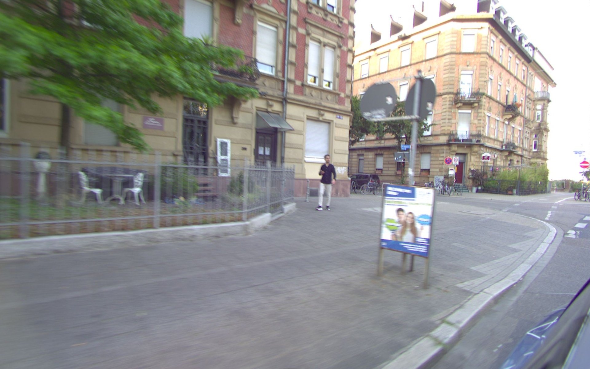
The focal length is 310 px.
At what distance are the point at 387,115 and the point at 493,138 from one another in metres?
32.0

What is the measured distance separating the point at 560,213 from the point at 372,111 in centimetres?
1353

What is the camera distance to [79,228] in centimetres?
469

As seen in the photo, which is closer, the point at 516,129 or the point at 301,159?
the point at 301,159

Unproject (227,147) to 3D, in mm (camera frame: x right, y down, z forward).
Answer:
(-2492, -1262, 11969)

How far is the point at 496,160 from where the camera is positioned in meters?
31.8

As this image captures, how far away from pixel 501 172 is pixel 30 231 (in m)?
32.4

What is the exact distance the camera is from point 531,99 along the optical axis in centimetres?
3875

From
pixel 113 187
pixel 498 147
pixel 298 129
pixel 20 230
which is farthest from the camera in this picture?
pixel 498 147

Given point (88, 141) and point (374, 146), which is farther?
point (374, 146)

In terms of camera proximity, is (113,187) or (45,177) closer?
(45,177)

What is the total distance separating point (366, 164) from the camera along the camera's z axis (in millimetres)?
36425

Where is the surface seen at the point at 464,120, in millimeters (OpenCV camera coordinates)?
(16241, -5430, 28520)

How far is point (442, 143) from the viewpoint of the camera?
1140 inches

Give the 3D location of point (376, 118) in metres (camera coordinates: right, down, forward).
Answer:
(1.29, -0.90, 4.59)

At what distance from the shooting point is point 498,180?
2754 centimetres

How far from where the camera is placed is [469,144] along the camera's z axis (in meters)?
28.5

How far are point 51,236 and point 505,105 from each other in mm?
39021

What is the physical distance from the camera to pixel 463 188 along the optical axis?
81.0 feet

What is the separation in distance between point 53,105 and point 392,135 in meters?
30.7

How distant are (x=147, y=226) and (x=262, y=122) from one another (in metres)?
8.05

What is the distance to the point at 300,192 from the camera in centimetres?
1392

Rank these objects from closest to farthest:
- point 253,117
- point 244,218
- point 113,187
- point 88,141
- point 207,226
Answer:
point 207,226 → point 244,218 → point 113,187 → point 88,141 → point 253,117
